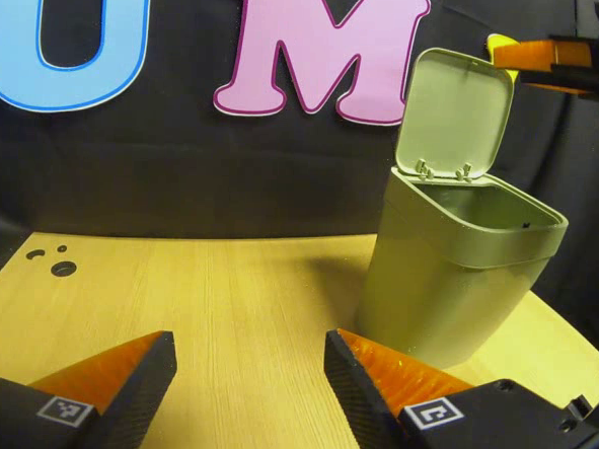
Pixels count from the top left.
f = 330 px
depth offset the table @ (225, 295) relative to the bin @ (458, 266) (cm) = 24.3
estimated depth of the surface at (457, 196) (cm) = 47.0
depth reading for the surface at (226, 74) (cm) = 42.6
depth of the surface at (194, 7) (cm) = 34.2
